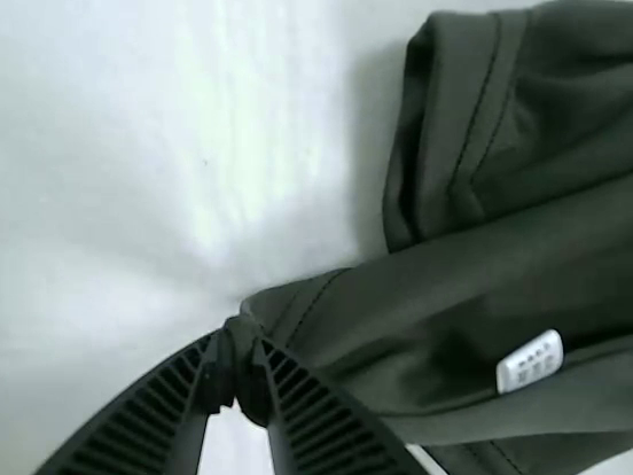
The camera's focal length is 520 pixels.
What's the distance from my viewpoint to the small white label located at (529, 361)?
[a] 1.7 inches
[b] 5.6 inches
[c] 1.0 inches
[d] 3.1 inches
[b]
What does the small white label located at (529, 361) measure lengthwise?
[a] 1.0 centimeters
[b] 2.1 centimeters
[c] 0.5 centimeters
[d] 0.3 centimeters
[b]
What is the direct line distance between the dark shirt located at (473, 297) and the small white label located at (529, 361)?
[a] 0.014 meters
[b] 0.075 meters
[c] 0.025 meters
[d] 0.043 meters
[c]
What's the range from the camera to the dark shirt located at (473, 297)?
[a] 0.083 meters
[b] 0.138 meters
[b]
